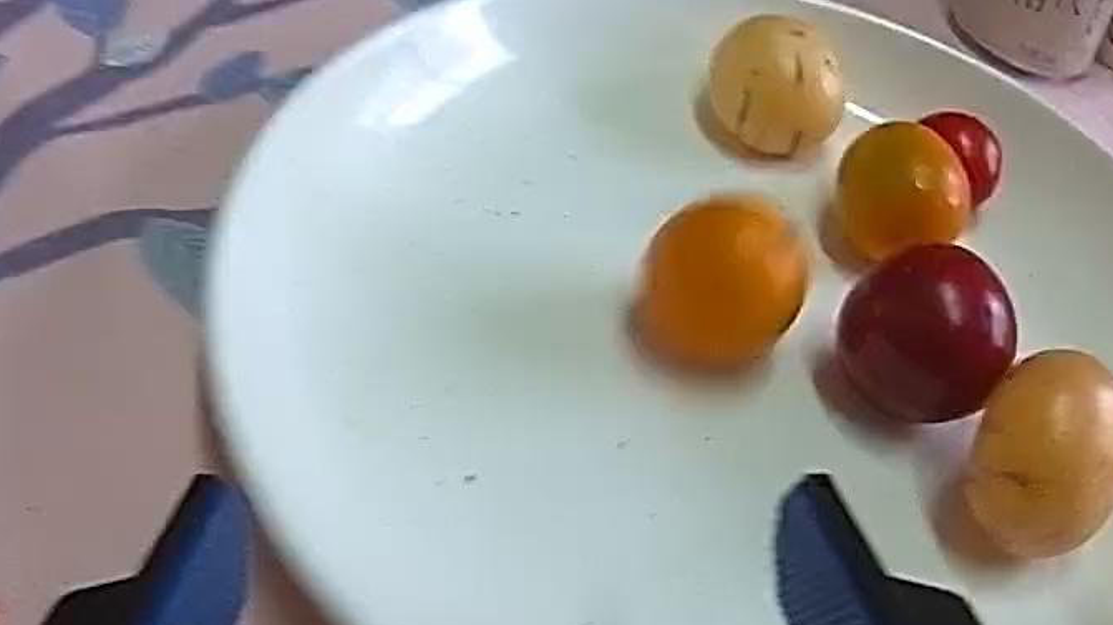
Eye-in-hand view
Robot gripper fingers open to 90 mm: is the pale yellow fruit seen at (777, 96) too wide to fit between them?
no
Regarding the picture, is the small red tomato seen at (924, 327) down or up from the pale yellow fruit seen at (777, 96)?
down
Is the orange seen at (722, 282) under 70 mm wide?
yes
